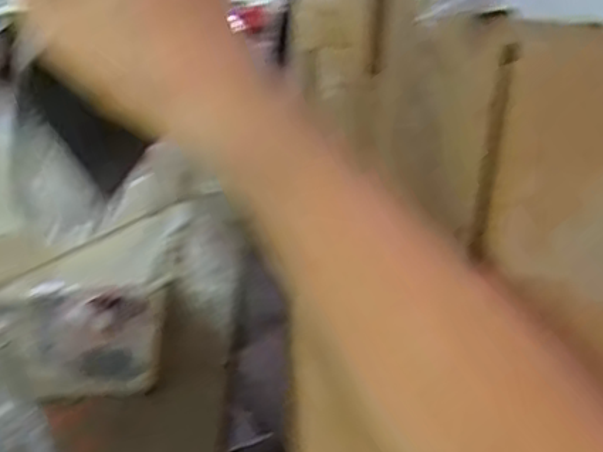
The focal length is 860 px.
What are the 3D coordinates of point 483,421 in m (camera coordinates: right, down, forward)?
(0.066, 0.071, 0.313)

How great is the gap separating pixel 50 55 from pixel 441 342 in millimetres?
183

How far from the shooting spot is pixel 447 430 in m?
0.32

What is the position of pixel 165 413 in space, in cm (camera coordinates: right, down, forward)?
(-11.8, 16.3, 74.9)

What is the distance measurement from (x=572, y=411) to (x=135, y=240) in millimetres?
519

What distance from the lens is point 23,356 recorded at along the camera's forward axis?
0.72 m

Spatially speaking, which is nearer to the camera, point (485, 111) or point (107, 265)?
point (485, 111)

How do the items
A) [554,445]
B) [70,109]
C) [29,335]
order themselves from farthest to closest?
[29,335] > [70,109] > [554,445]

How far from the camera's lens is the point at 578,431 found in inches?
12.02

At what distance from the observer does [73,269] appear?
2.580 ft

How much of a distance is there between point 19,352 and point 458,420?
49.4 centimetres

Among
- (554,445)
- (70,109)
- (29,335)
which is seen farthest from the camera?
(29,335)

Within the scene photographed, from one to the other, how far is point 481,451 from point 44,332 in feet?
1.60

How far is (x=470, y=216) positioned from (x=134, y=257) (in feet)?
1.52

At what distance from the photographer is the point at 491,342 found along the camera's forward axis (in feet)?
1.02

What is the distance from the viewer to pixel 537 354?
31.3 centimetres

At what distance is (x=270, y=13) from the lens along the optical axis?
1909mm

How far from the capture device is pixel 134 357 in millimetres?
734

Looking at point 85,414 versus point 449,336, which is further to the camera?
point 85,414

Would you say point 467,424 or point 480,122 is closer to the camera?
point 467,424

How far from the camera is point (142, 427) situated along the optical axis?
74.0 centimetres

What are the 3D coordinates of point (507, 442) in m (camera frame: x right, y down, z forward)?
(0.075, 0.079, 0.311)
